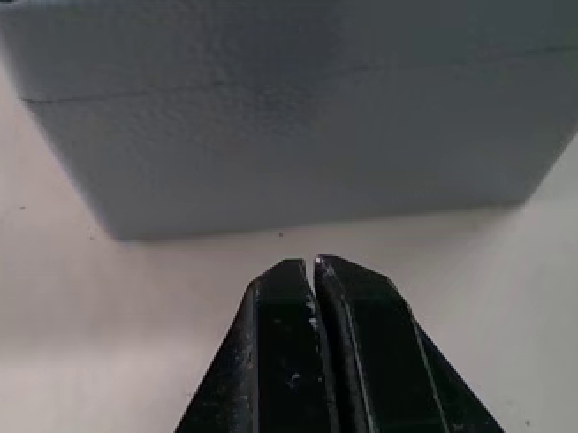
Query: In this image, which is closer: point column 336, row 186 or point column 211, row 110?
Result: Point column 211, row 110.
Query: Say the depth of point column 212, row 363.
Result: Approximately 74 millimeters.
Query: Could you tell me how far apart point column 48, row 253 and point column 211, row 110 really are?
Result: Approximately 51 millimeters.
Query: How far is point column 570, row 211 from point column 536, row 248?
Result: Approximately 10 millimeters.
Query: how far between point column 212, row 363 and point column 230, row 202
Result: Approximately 41 millimeters.
